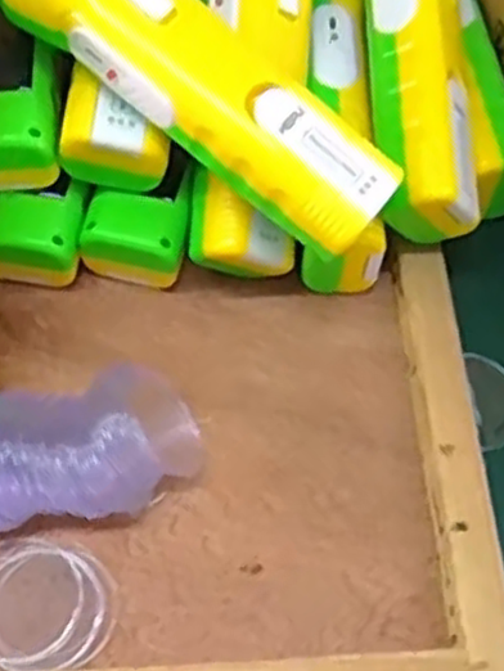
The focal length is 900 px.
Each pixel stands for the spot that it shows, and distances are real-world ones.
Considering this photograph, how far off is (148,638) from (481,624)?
0.116m

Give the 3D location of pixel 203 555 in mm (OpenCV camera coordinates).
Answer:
(-18, 82, 332)

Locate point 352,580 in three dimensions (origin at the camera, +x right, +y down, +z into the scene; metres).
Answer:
(0.037, 0.090, 0.330)

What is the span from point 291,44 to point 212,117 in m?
0.083

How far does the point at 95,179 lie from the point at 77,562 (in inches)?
5.90

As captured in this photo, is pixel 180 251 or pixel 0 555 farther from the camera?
pixel 180 251

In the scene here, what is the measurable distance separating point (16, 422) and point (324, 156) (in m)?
0.145

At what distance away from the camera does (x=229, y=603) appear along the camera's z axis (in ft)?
1.058

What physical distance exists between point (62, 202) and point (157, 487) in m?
0.122

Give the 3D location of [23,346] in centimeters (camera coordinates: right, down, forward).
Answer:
(-9.4, 0.5, 36.9)

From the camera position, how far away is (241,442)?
35.5cm

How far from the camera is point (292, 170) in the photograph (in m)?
0.324

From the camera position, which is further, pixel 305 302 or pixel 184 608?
pixel 305 302

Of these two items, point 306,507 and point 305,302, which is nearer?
point 306,507

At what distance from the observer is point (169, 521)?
33.8cm

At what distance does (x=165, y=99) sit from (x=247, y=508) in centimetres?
15.3

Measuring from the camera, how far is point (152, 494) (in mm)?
336

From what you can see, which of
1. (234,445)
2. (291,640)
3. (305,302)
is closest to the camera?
(291,640)

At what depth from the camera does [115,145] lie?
34.4 centimetres

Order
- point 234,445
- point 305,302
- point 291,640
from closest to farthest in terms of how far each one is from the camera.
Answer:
point 291,640, point 234,445, point 305,302

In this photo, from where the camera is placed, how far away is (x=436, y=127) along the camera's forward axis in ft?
1.176

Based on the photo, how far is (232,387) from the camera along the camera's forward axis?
1.207ft

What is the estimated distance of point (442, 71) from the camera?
14.55 inches
